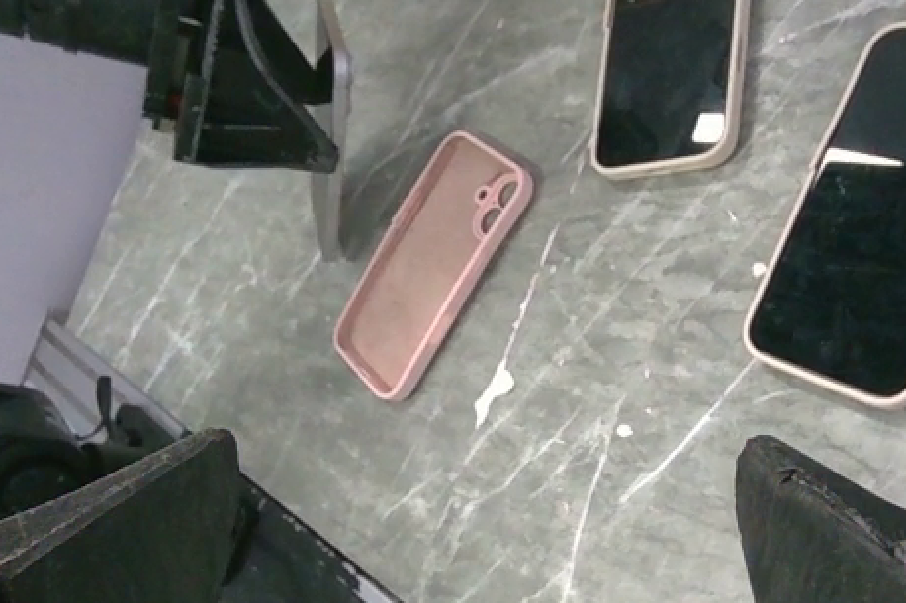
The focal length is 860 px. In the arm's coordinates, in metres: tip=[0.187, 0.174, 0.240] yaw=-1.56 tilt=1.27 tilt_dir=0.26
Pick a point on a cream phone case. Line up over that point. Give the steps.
Cream phone case: pixel (839, 388)
Going straight down, the gripper lands at: (886, 537)
Gap right in the image ≈ -0.007 m
Gap up in the image ≈ 0.056 m
Image right, in the arm's axes = (cos(yaw), sin(yaw)) = (cos(-1.56), sin(-1.56)) = (0.011, -1.000)
Image up, in the arm's axes = (-sin(yaw), cos(yaw)) = (1.000, 0.011)
Move = gap right × image right + gap up × image up = -0.007 × (0.011, -1.000) + 0.056 × (1.000, 0.011) = (0.056, 0.008) m
New position = tip + move = (0.187, 0.174) + (0.056, 0.008) = (0.243, 0.182) m
Distance to move = √(0.056² + 0.008²) = 0.057 m
Lined up before the move (within 0.02 m)? 0.057 ≥ 0.02, so no
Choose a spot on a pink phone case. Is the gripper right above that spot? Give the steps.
Pink phone case: pixel (471, 194)
Going straight down, the gripper lands at: (886, 537)
Gap right in the image ≈ -0.202 m
Gap up in the image ≈ 0.202 m
Image right, in the arm's axes = (cos(yaw), sin(yaw)) = (cos(-1.56), sin(-1.56)) = (0.011, -1.000)
Image up, in the arm's axes = (-sin(yaw), cos(yaw)) = (1.000, 0.011)
Move = gap right × image right + gap up × image up = -0.202 × (0.011, -1.000) + 0.202 × (1.000, 0.011) = (0.200, 0.204) m
New position = tip + move = (0.187, 0.174) + (0.200, 0.204) = (0.387, 0.378) m
Distance to move = √(0.200² + 0.204²) = 0.286 m
Lined up (within 0.02 m)? 0.286 ≥ 0.02, so no
